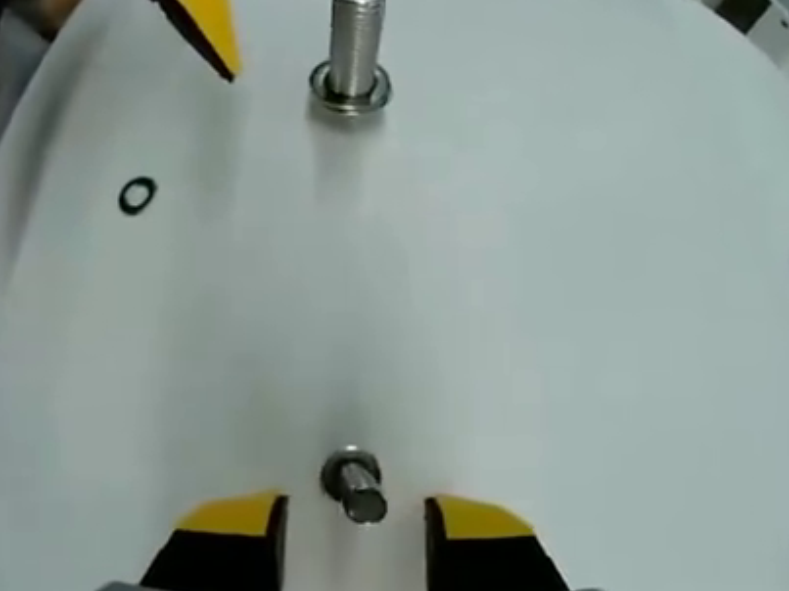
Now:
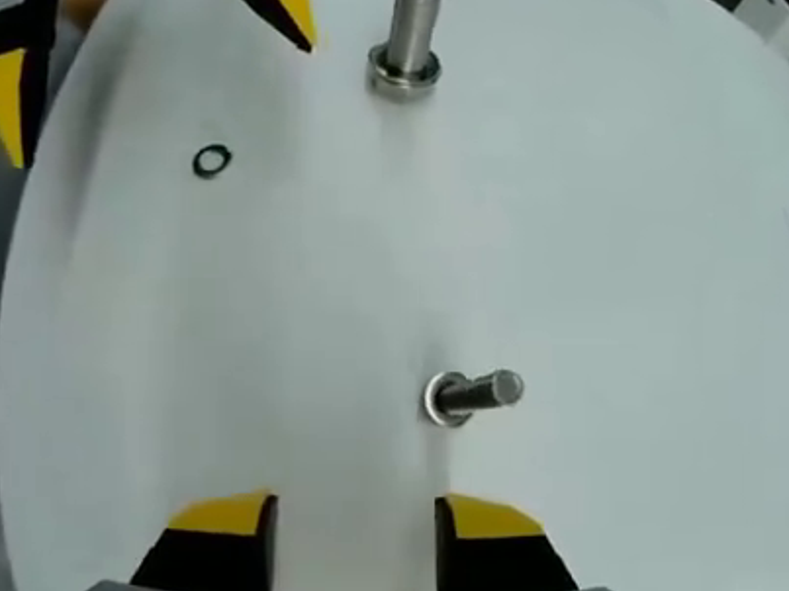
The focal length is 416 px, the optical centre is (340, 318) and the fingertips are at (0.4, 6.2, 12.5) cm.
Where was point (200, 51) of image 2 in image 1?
[148, 71]
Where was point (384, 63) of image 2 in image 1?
[327, 87]
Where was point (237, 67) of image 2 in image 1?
[179, 91]
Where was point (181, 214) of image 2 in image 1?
[107, 251]
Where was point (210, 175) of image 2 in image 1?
[135, 210]
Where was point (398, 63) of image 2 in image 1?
[340, 86]
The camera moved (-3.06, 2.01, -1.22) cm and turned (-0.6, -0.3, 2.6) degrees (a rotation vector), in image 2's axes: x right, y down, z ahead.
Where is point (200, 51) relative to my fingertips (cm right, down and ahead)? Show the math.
In image 1: (148, 71)
Lens distortion: too large to triangulate
Depth ≈ 19.7 cm
Right of the camera ≈ -8.2 cm
Down from the camera ≈ -15.6 cm
Offset = (right, down, depth) − fingertips = (-8.2, -15.6, 19.7) − (0.4, 6.2, 12.5) = (-8.6, -21.8, 7.2) cm
Would the fingertips close on that exact spot? no
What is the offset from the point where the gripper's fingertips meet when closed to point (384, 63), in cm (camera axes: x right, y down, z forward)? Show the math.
In image 1: (327, 87)
Lens distortion: too large to triangulate
Depth ≈ 17.4 cm
Right of the camera ≈ 2.2 cm
Down from the camera ≈ -12.4 cm
Offset = (right, down, depth) − fingertips = (2.2, -12.4, 17.4) − (0.4, 6.2, 12.5) = (1.8, -18.6, 4.9) cm
Would the fingertips close on that exact spot? no
